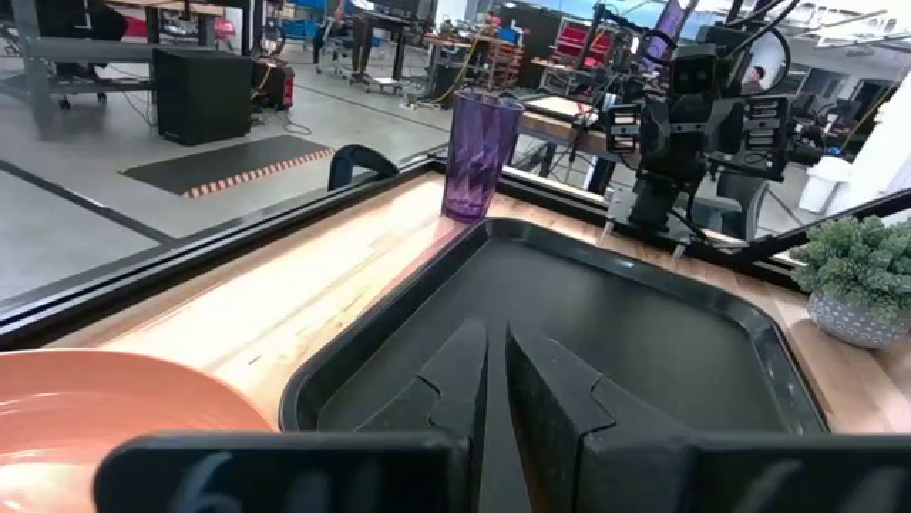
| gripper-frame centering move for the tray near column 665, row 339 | Right: 194mm, down: 174mm. |
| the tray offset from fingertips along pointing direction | 307mm. |
